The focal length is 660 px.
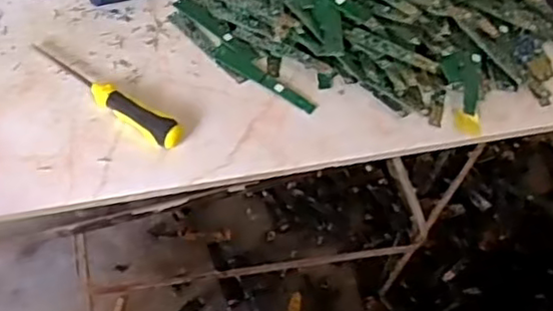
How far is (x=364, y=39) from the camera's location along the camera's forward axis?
22.19 inches

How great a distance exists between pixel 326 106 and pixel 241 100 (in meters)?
0.07

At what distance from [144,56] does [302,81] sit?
0.435 feet

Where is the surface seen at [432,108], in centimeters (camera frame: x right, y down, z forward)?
(12.1, -3.7, 56.1)

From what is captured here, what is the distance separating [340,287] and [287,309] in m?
0.08

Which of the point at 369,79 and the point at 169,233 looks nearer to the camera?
the point at 369,79

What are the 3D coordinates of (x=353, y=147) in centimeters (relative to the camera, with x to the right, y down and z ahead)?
(5.6, -0.6, 52.6)

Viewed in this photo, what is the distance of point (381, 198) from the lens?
98.1 centimetres

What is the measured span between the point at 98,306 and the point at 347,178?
16.17 inches

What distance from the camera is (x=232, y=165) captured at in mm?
501

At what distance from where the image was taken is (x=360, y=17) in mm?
563

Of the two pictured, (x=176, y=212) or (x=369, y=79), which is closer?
(x=369, y=79)

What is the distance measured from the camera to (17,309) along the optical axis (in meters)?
0.83

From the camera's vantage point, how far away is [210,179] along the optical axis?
492 millimetres

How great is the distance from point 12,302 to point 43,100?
0.44 meters

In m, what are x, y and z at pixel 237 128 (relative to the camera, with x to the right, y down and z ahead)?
(-0.032, -0.021, 0.519)

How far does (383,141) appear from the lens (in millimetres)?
530

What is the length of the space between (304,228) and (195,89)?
47.5 centimetres

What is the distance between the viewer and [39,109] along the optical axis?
0.50 meters

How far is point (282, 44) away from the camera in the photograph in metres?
0.57

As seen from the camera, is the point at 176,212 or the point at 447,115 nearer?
the point at 447,115
